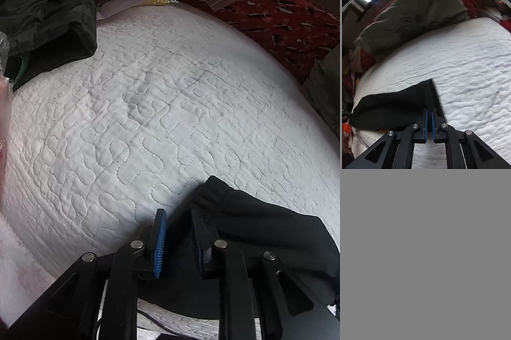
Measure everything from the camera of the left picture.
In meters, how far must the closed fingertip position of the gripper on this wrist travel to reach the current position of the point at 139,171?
0.049

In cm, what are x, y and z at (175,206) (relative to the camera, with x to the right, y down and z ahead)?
(0.5, 3.2, 13.9)

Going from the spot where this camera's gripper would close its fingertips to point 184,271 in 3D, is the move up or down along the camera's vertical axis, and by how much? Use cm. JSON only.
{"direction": "down", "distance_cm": 5.2}

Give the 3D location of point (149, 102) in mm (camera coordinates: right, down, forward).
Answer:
(-23, -74, 165)

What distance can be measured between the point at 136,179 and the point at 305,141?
27.0 cm

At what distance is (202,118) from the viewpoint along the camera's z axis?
169 mm

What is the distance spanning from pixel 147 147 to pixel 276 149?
16.5 cm

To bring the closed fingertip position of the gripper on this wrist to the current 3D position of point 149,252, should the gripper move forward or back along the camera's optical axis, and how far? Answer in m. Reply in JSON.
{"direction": "back", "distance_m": 0.058}

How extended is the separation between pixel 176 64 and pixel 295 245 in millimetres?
290

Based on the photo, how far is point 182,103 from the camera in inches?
6.71

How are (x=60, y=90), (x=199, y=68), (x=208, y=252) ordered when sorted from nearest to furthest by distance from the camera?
1. (x=208, y=252)
2. (x=60, y=90)
3. (x=199, y=68)

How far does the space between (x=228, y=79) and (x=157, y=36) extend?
0.146 meters

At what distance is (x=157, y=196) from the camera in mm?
139

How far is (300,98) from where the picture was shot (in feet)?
0.756

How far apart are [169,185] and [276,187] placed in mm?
132

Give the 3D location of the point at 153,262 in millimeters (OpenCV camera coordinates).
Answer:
(-9, 45, 69)

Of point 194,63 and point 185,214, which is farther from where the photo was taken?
point 194,63

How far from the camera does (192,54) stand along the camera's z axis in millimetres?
203

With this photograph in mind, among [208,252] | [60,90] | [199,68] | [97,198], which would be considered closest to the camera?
[208,252]

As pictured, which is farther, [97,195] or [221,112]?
[221,112]

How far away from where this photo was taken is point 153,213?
136 mm

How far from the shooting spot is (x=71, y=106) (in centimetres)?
15.5

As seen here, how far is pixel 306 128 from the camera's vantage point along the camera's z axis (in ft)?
0.673

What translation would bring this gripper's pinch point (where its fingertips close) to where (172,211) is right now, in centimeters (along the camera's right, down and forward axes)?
(-0.3, 0.0, 0.8)

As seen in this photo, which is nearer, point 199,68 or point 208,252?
point 208,252

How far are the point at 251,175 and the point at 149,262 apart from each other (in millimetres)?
143

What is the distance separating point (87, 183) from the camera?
135 millimetres
